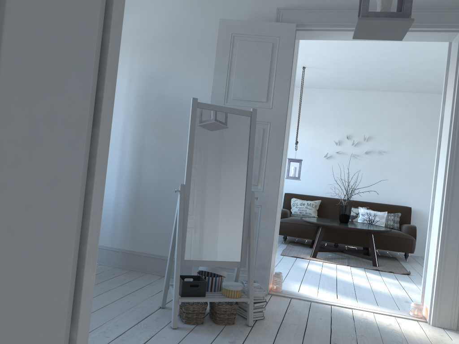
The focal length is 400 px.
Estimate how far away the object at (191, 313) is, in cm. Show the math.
Endpoints: (179, 310), (206, 309)
Actual span ≈ 18.5 cm
Span in the image = √((206 - 179)² + (310 - 309)²) = 27 px
Depth = focal length × actual span / span in the image = 400 × 18.5 / 27 = 274.1 cm
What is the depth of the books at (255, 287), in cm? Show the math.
Endpoints: (242, 288), (263, 289)
Actual span ≈ 15.2 cm
Span in the image = √((263 - 242)² + (289 - 288)²) = 21 px
Depth = focal length × actual span / span in the image = 400 × 15.2 / 21 = 289.5 cm
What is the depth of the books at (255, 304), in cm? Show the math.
Endpoints: (240, 305), (266, 303)
Actual span ≈ 19.2 cm
Span in the image = √((266 - 240)² + (305 - 303)²) = 26 px
Depth = focal length × actual span / span in the image = 400 × 19.2 / 26 = 295.4 cm
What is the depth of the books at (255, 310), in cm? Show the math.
Endpoints: (237, 309), (263, 312)
Actual span ≈ 18.5 cm
Span in the image = √((263 - 237)² + (312 - 309)²) = 26 px
Depth = focal length × actual span / span in the image = 400 × 18.5 / 26 = 284.6 cm
